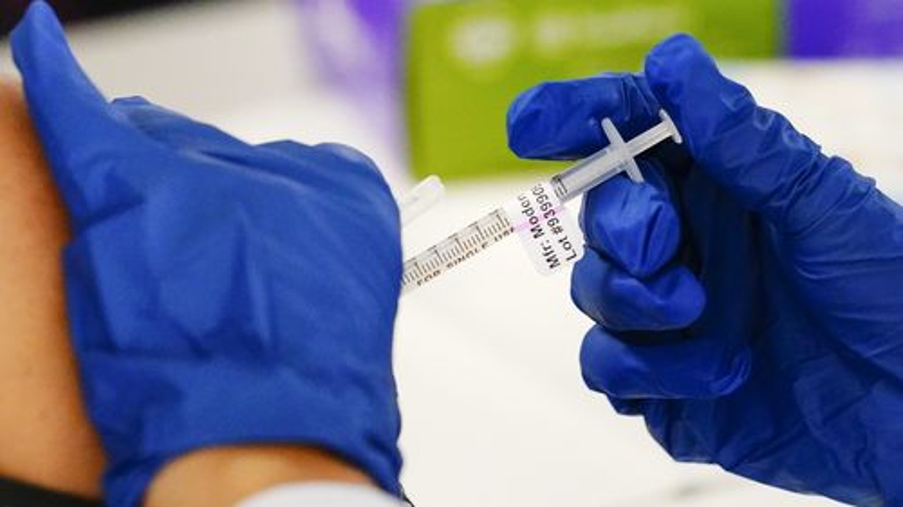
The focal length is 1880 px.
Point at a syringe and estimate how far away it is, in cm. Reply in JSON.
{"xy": [546, 204], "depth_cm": 46.7}
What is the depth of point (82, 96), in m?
0.40
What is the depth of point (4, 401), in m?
0.39
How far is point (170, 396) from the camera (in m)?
0.38
